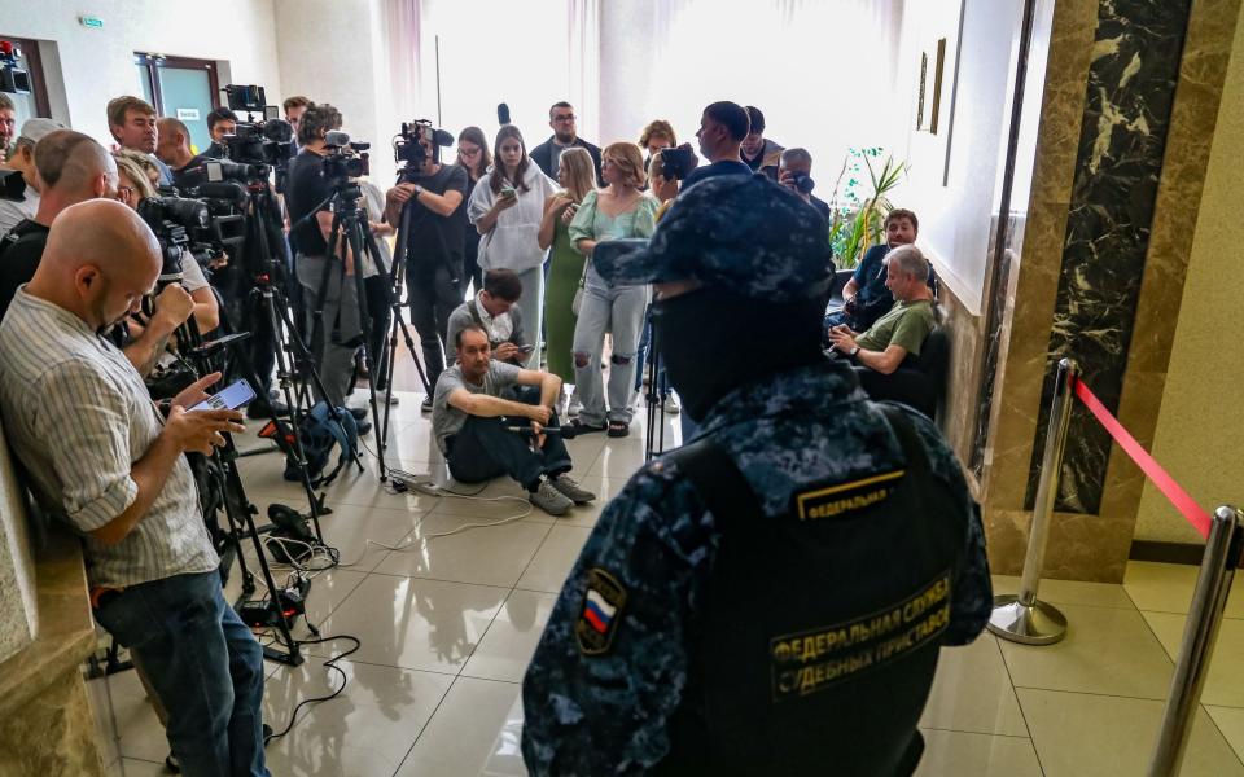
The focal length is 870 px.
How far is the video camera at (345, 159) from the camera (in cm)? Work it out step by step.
Endpoints: (337, 130), (337, 181)
True span ≈ 22.1 cm
Span in pixels = 181 − 130 = 51 px
Depth = focal length × true span ÷ span in pixels = 870 × 22.1 ÷ 51 = 377.0 cm
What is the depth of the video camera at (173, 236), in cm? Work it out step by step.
Endpoints: (162, 196), (162, 286)
True span ≈ 24.8 cm
Span in pixels = 286 − 196 = 90 px
Depth = focal length × true span ÷ span in pixels = 870 × 24.8 ÷ 90 = 239.7 cm
